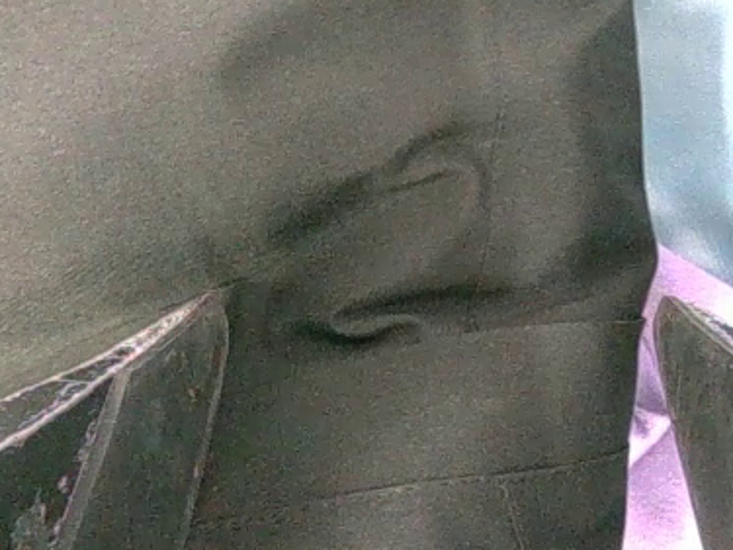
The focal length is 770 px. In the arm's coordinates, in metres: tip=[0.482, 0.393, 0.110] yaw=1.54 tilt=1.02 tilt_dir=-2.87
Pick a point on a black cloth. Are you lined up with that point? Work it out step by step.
Black cloth: at (221, 36)
Where the gripper would land, going straight down: (465, 317)
Error right in the image ≈ -0.039 m
Error up in the image ≈ 0.057 m
Image right, in the arm's axes = (cos(yaw), sin(yaw)) = (cos(1.54), sin(1.54)) = (0.031, 1.000)
Image up, in the arm's axes = (-sin(yaw), cos(yaw)) = (-1.000, 0.031)
Move = error right × image right + error up × image up = -0.039 × (0.031, 1.000) + 0.057 × (-1.000, 0.031) = (-0.058, -0.037) m
Target = tip + move = (0.482, 0.393) + (-0.058, -0.037) = (0.424, 0.356) m
Distance to move = √((-0.058)² + (-0.037)²) = 0.069 m
Lined up (within 0.02 m)? 0.069 ≥ 0.02, so no
